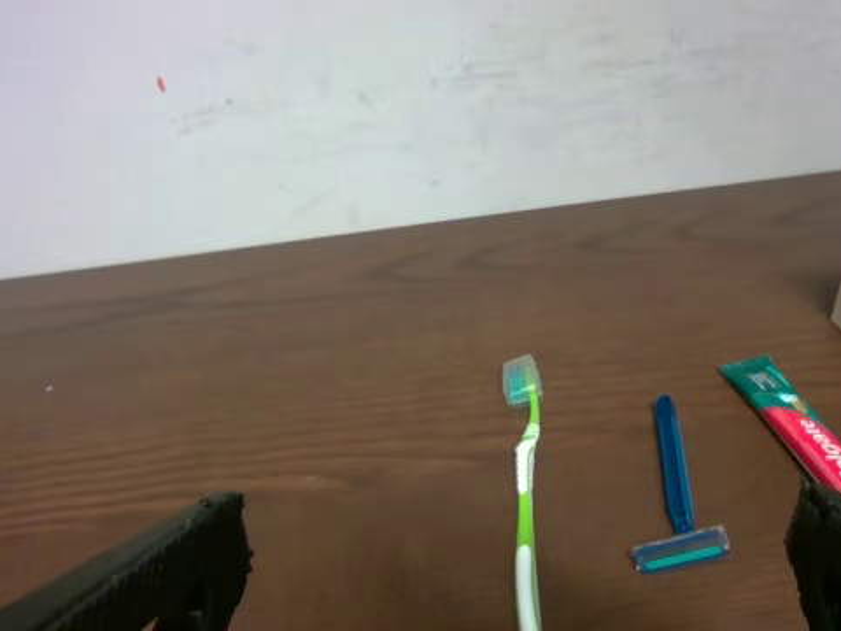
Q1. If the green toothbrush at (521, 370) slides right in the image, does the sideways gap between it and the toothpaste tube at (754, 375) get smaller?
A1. yes

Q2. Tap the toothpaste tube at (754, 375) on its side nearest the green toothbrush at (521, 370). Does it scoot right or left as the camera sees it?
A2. right

